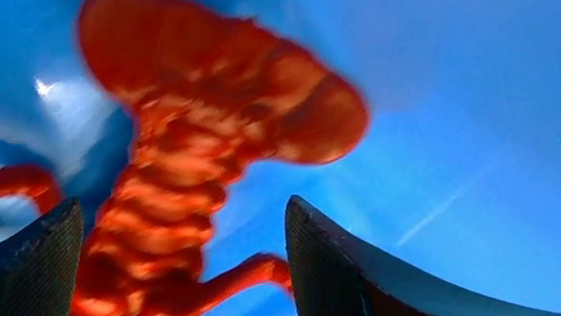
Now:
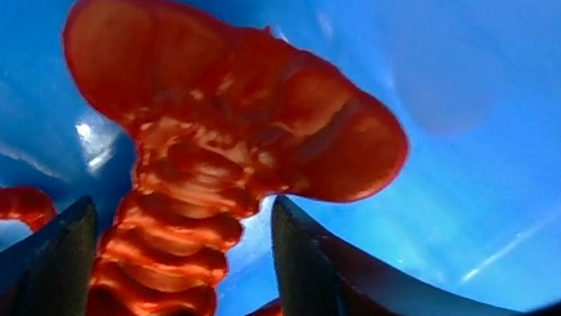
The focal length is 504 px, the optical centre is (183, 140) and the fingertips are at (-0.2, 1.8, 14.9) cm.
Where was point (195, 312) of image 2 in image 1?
[186, 270]
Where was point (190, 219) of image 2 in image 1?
[182, 188]
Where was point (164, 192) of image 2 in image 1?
[160, 164]
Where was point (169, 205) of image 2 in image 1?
[163, 176]
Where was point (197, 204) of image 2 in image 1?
[189, 174]
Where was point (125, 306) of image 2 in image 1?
[124, 269]
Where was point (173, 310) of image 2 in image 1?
[167, 269]
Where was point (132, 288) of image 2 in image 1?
[131, 252]
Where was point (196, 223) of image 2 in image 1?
[187, 191]
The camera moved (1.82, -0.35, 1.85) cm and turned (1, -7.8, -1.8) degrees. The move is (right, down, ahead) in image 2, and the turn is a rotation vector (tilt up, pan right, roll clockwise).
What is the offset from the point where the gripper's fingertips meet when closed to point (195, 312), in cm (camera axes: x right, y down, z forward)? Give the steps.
Match in image 1: (186, 270)
Lens distortion: small
Without the rotation = (186, 270) rotated by (-1, 7.8, 1.8) degrees = (251, 282)
Parallax in x = 251 − 195 = 56 px
Pixels from centre = 251 − 183 = 68 px
Depth = (focal length × move right − pixels from centre × move ahead) ÷ parallax = (504 × 1.82 − 68 × 1.85) ÷ 56 = (917.28 − 125.8) ÷ 56 = 791.48 ÷ 56 = 14.1 cm
Right of the camera = (x − centre x) × depth ÷ focal length = (195 − 183) × 14.1 ÷ 504 = 0.3 cm
Down from the camera = (y − centre y) × depth ÷ focal length = (312 − 140) × 14.1 ÷ 504 = 4.8 cm
Offset = (right, down, depth) − fingertips = (0.3, 4.8, 14.1) − (-0.2, 1.8, 14.9) = (0.5, 3.0, -0.8) cm
Is that point where the fingertips would close? maybe
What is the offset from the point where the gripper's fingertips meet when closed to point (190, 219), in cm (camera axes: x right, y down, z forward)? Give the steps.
Match in image 1: (182, 188)
Lens distortion: small
Without the rotation = (182, 188) rotated by (-1, 7.8, 1.8) degrees = (249, 198)
Parallax in x = 249 − 190 = 59 px
Pixels from centre = 249 − 183 = 66 px
Depth = (focal length × move right − pixels from centre × move ahead) ÷ parallax = (504 × 1.82 − 66 × 1.85) ÷ 59 = (917.28 − 122.1) ÷ 59 = 795.18 ÷ 59 = 13.5 cm
Right of the camera = (x − centre x) × depth ÷ focal length = (190 − 183) × 13.5 ÷ 504 = 0.2 cm
Down from the camera = (y − centre y) × depth ÷ focal length = (219 − 140) × 13.5 ÷ 504 = 2.1 cm
Offset = (right, down, depth) − fingertips = (0.2, 2.1, 13.5) − (-0.2, 1.8, 14.9) = (0.4, 0.3, -1.4) cm
Is that point where the fingertips would close? yes
